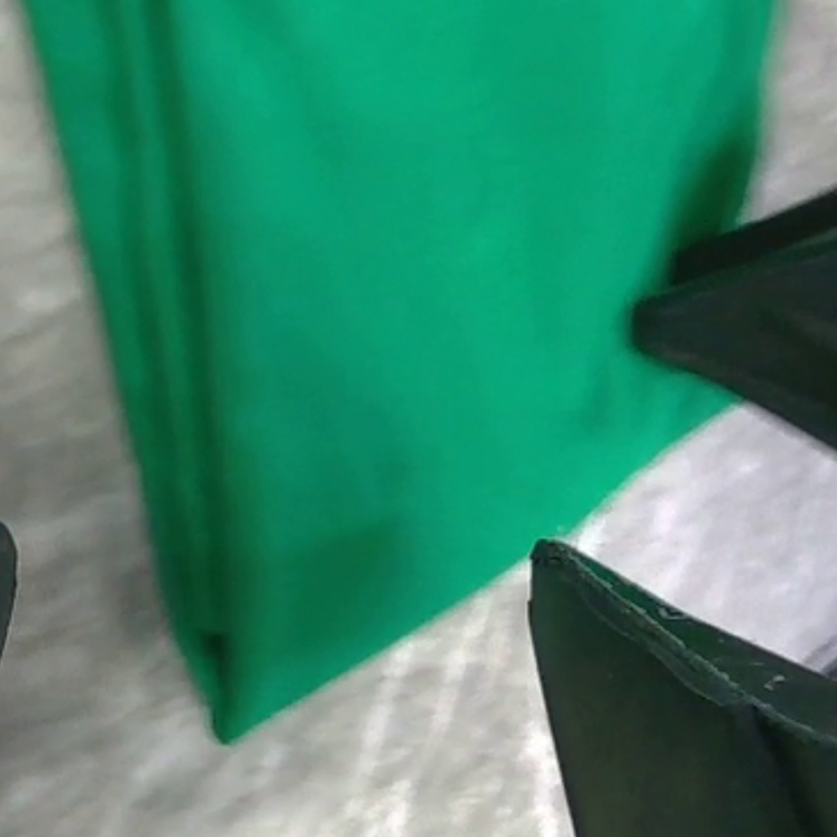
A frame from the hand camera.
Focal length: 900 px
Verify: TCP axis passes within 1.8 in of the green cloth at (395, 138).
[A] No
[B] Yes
[B] Yes
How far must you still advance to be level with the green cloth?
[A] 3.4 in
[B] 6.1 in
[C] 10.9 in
[A] 3.4 in
